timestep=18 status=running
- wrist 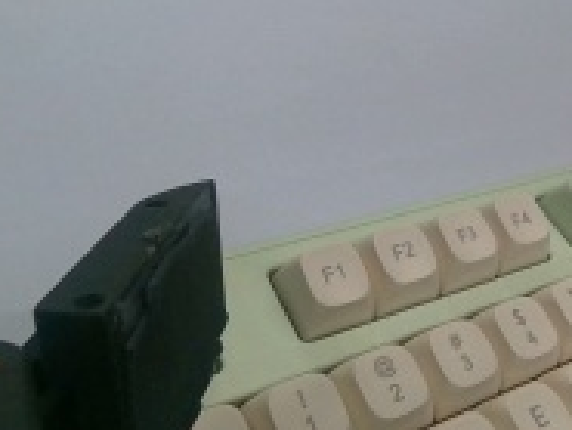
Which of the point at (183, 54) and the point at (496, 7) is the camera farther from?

point at (496, 7)

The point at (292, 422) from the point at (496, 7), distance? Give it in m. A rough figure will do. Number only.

0.29

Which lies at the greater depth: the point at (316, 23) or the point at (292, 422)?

point at (316, 23)

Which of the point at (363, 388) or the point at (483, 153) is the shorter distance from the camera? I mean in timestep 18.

point at (363, 388)

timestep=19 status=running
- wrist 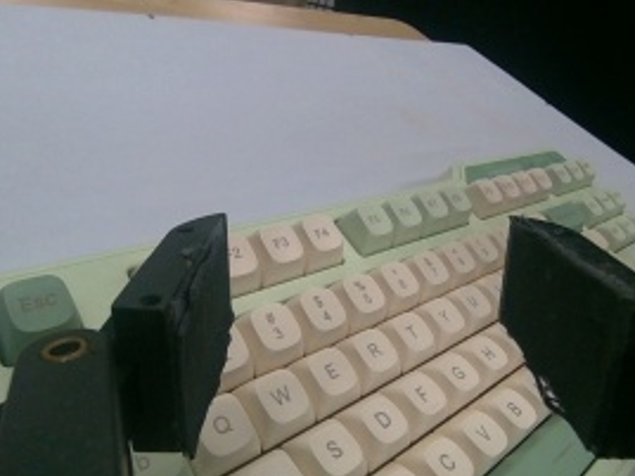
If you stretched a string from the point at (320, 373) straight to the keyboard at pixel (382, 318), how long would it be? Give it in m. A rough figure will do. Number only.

0.04

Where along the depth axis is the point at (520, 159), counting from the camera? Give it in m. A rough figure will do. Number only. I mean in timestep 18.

0.25

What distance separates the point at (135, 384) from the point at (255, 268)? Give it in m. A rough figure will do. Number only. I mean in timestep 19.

0.09

